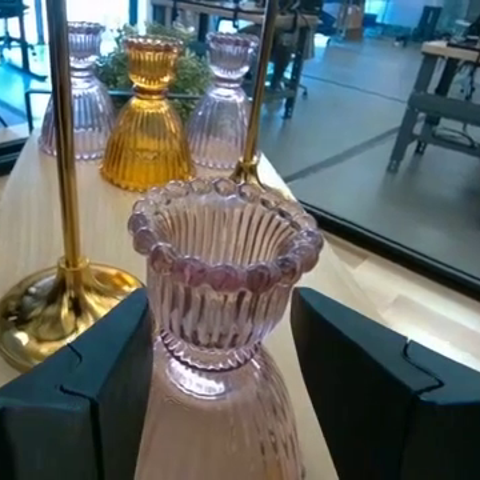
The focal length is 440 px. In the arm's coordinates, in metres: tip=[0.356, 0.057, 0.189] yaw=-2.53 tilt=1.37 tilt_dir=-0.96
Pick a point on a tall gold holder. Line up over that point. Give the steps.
Tall gold holder: at (64, 298)
Where the gripper would land: (230, 354)
Error right in the picture: about -0.059 m
Error up in the picture: about 0.048 m
Picture right, in the arm's axes = (cos(yaw), sin(yaw)) = (cos(-2.53), sin(-2.53)) = (-0.819, -0.574)
Picture up, in the arm's axes = (-sin(yaw), cos(yaw)) = (0.574, -0.819)
Move = error right * picture right + error up * picture up = -0.059 * (-0.819, -0.574) + 0.048 * (0.574, -0.819) = (0.076, -0.005) m
New position = tip + move = (0.356, 0.057) + (0.076, -0.005) = (0.432, 0.052) m
Length of the move = sqrt(0.076^2 + (-0.005)^2) = 0.076 m
Lined up before the move (within 0.02 m)? 0.076 >= 0.02, so no
